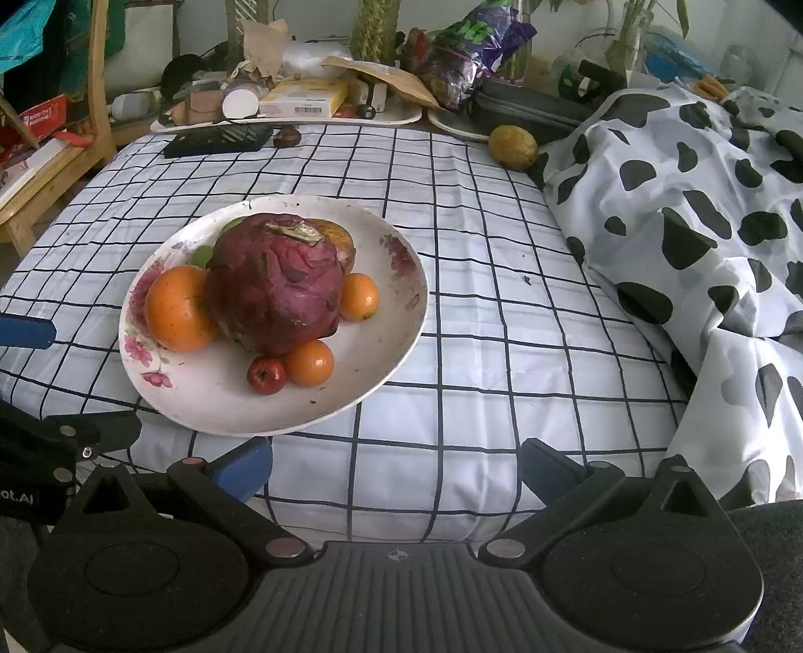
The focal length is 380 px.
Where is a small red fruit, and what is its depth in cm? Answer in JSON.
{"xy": [265, 374], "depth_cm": 19.2}
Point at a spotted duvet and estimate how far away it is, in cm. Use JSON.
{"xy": [677, 201], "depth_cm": 27.9}
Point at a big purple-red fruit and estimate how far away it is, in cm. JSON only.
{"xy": [273, 286], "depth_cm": 16.2}
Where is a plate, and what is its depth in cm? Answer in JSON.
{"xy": [351, 397], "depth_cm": 18.6}
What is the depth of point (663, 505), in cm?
6.0
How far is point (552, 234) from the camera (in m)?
0.340
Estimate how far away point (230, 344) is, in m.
0.221
